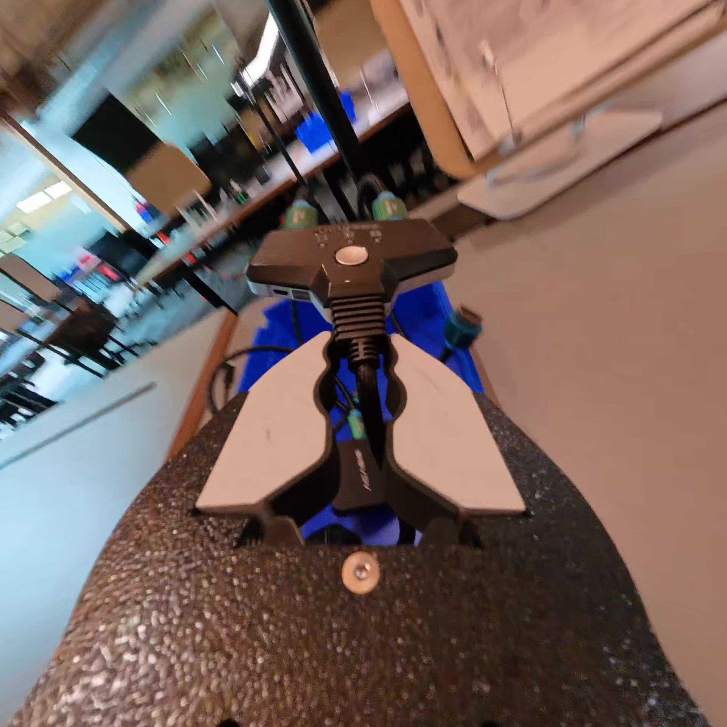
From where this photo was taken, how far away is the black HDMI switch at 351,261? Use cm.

~13.5 cm

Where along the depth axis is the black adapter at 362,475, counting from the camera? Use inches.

~9.8 in

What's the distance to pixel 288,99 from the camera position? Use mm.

~2053 mm

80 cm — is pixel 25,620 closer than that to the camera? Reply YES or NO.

YES

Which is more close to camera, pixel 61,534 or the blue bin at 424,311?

the blue bin at 424,311

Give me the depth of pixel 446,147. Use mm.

~344 mm

